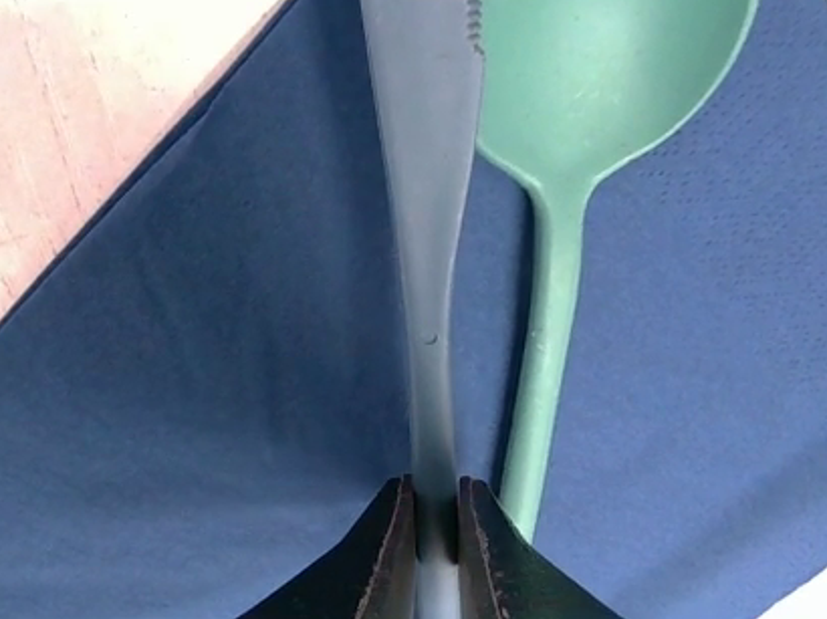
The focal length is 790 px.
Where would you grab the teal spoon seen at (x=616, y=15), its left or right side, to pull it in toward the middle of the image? left
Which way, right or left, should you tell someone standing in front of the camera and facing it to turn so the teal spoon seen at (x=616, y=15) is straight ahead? left
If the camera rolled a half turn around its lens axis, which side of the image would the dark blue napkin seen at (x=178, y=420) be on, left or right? right
